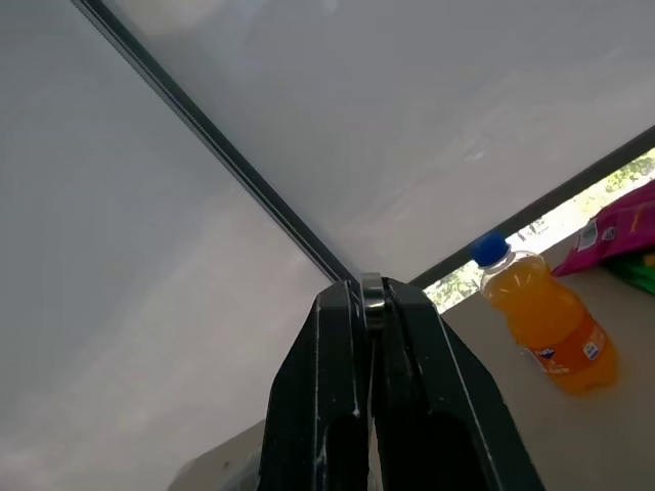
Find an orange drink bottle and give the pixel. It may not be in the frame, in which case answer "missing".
column 547, row 327
